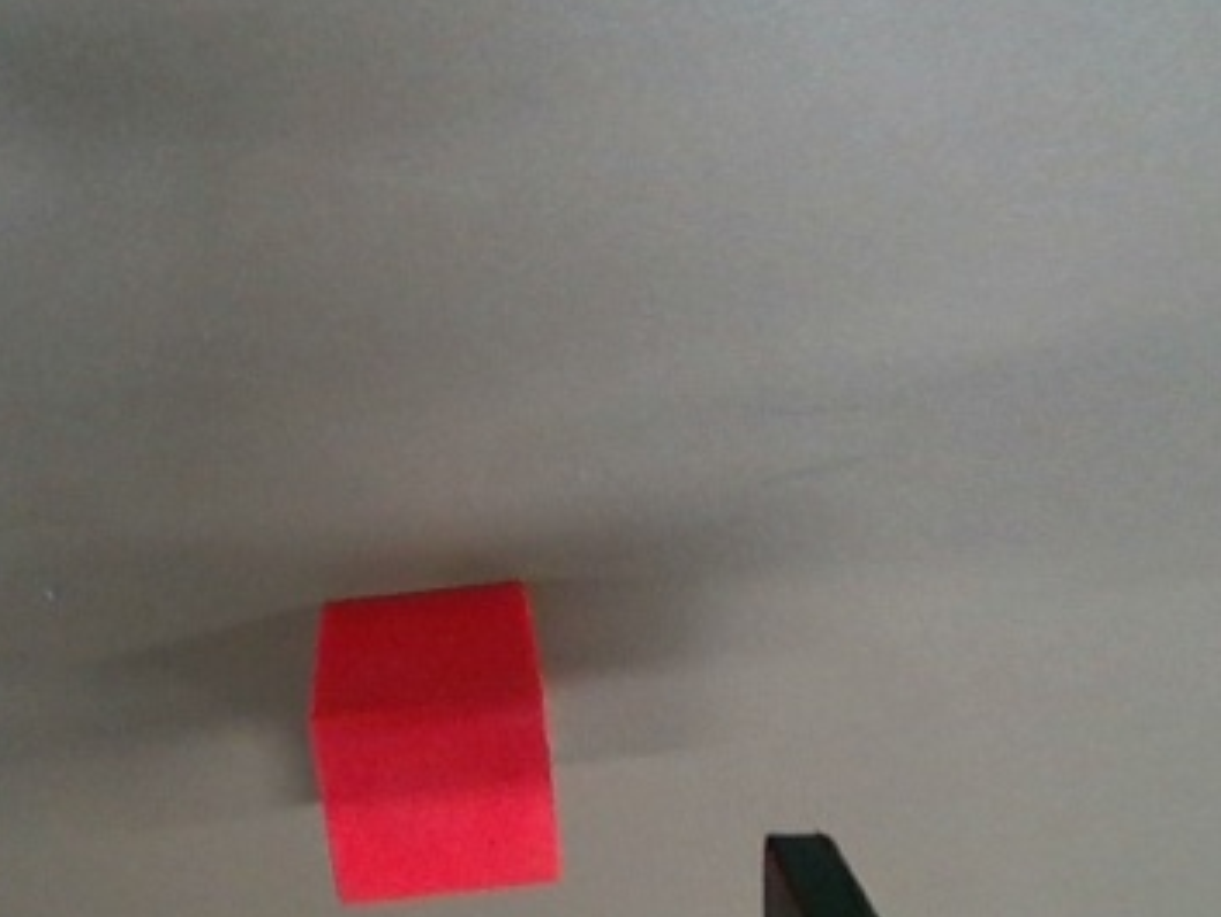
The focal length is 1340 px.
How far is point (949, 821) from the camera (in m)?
0.248
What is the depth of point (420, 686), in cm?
20.1
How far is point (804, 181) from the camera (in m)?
0.205
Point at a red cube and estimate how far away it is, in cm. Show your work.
Pixel: (434, 752)
Edge pixels: (414, 596), (447, 891)
Size in the image = sqrt((447 - 414)^2 + (891 - 596)^2) = 297 px
Physical size: about 4.6 cm
Depth = focal length * physical size / size in the image = 1340 * 4.6 / 297 = 20.8 cm
